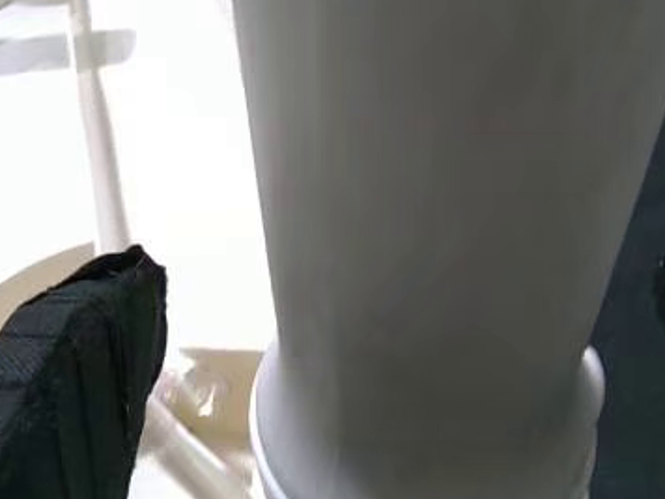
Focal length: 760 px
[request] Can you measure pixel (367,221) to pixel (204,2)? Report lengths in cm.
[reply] That's roughly 22.9 centimeters.
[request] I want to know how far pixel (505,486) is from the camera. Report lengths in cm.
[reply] Around 8.8 centimeters.
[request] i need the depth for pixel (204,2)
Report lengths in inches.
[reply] 10.5 inches, roughly.
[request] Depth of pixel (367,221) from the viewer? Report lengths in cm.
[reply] Roughly 6.1 centimeters.
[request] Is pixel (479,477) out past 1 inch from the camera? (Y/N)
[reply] Y.
